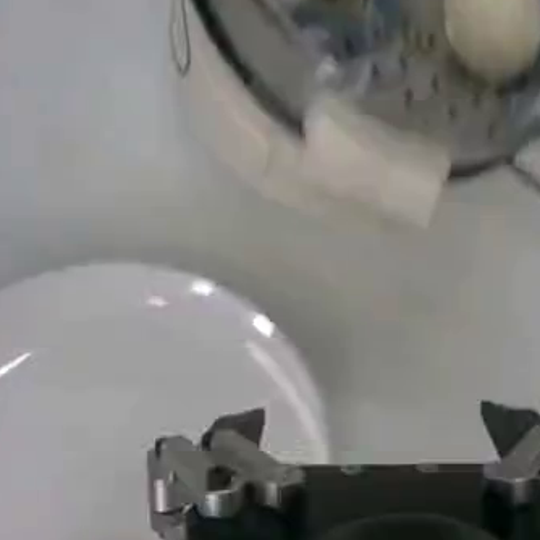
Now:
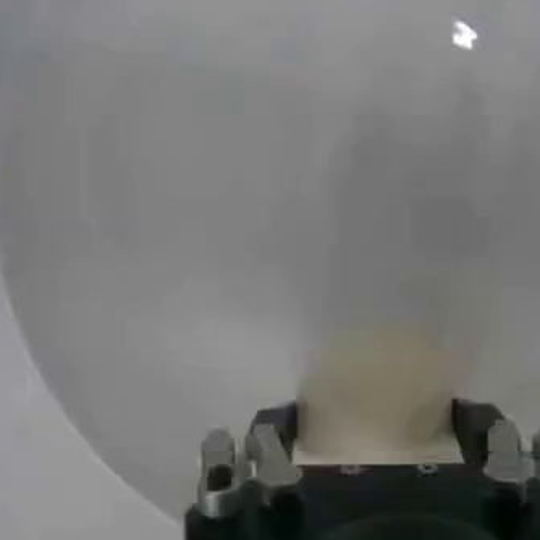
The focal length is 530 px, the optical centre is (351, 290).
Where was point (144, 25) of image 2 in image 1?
[1, 347]
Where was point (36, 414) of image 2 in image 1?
out of view
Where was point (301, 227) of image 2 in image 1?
[71, 482]
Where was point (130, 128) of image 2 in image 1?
out of view
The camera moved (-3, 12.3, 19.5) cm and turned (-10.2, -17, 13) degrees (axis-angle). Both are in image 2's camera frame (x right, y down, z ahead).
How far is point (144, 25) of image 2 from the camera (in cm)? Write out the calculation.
In image 1: (1, 347)
Lens distortion: too large to triangulate
Estimated depth ~ 22.1 cm
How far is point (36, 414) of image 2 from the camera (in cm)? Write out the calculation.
In image 1: out of view, so can't triangulate
Estimated depth ~ 23.4 cm
